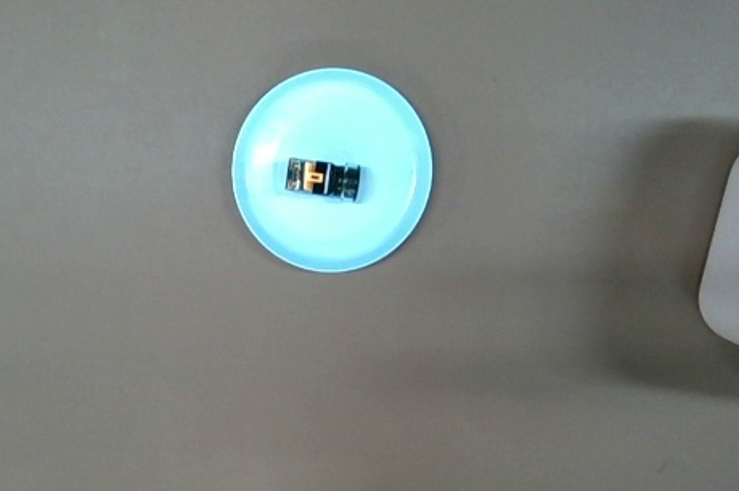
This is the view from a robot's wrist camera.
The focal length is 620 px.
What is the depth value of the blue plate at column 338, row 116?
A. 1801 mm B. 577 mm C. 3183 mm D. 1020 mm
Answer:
B.
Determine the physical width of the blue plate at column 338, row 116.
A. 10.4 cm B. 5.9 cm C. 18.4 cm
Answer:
C.
